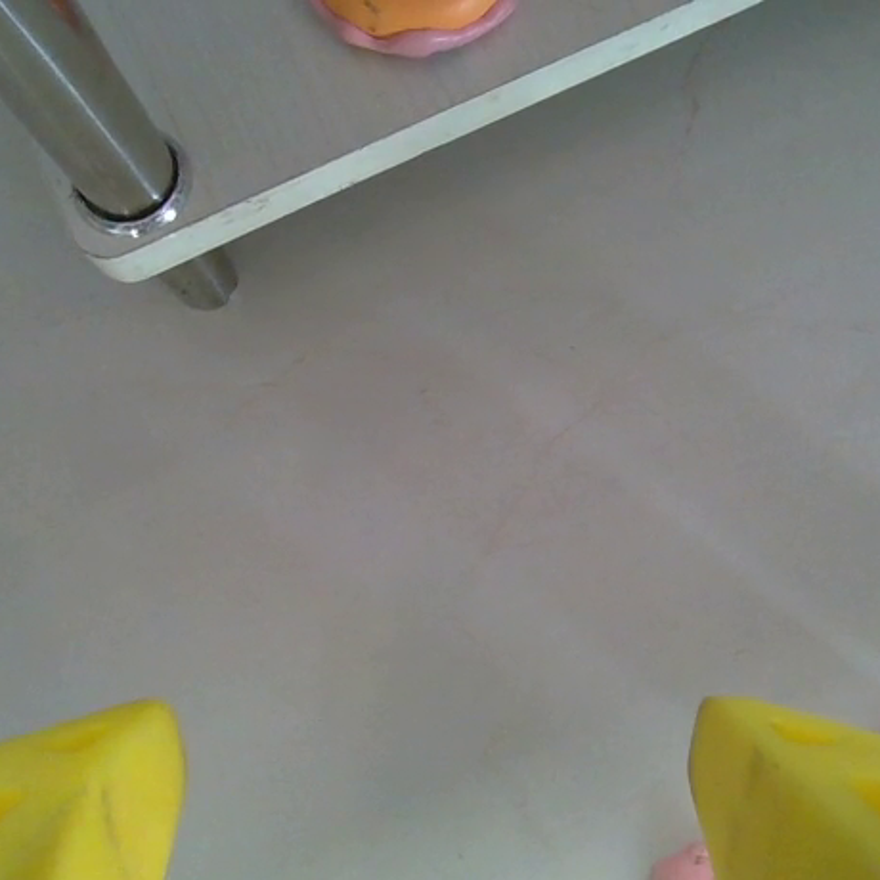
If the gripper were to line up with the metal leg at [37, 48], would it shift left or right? Left.
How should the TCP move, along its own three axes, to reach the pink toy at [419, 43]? Left by 0.004 meters; up by 0.085 meters; forward by 0.150 meters.
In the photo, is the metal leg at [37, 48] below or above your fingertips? Above.
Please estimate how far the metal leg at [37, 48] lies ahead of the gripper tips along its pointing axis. 0.087 meters.
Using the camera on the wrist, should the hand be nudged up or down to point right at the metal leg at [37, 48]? Up.
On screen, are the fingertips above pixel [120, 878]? Yes.
